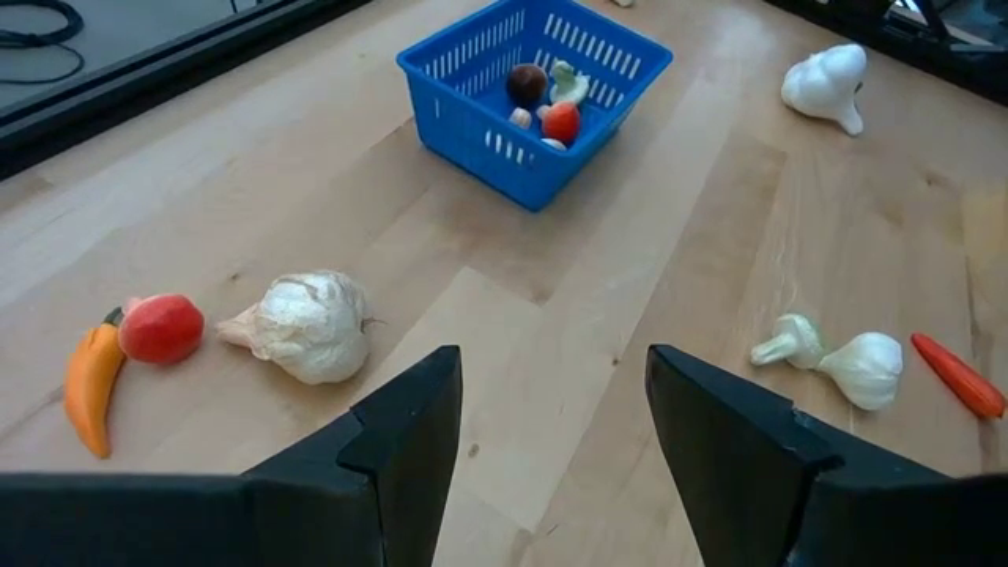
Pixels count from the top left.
> After turning this image 90 degrees to the right, is the garlic bulb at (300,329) in the bottom or top half?
Top.
> Which way should the garlic bulb slide to get closer to the centre of the photo, right or left?
Right.
